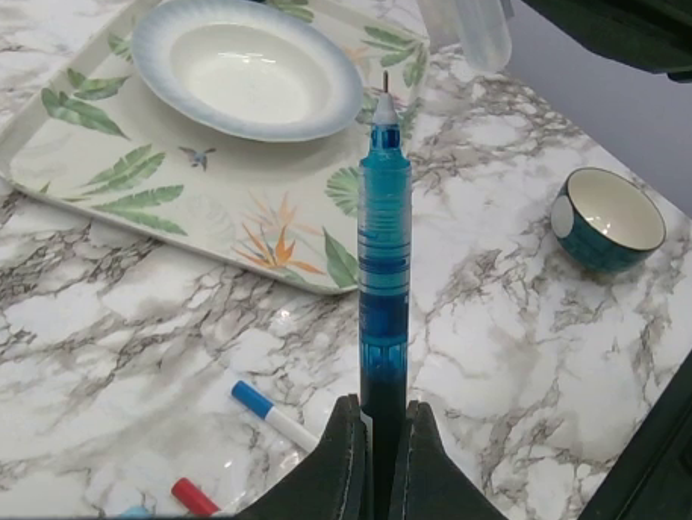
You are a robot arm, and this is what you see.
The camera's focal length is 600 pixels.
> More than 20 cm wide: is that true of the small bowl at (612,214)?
nope
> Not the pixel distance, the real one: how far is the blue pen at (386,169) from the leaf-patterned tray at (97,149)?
The direct distance between the blue pen at (386,169) and the leaf-patterned tray at (97,149) works out to 48.2 cm.
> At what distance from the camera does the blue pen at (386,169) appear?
The distance from the camera to the blue pen at (386,169) is 9.9 cm.
